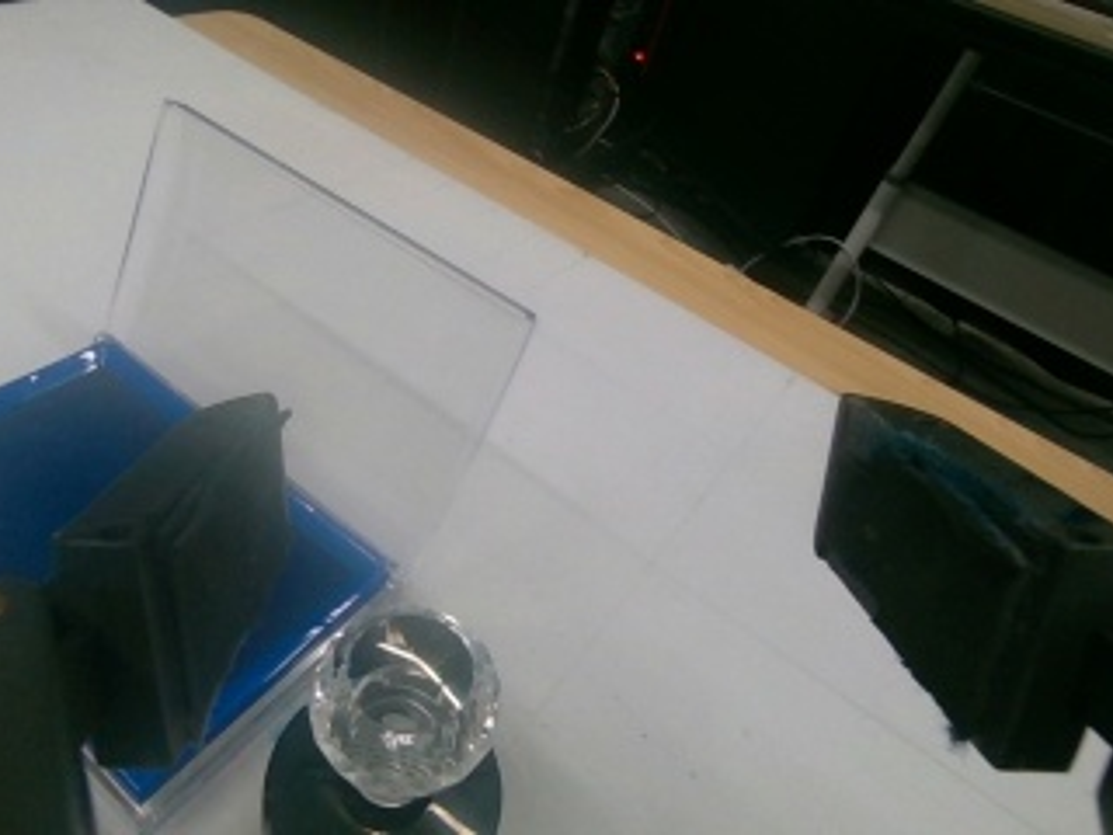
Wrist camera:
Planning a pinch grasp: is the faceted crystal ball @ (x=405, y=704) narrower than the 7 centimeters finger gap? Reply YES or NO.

YES.

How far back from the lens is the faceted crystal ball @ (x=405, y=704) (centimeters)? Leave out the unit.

13

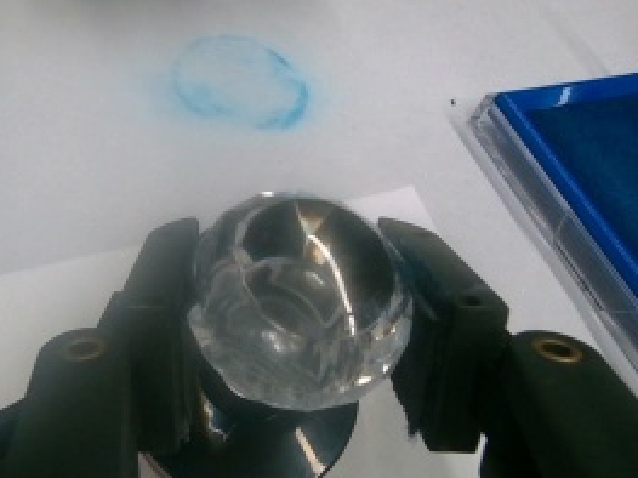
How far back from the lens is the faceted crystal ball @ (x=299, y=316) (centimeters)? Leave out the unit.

8

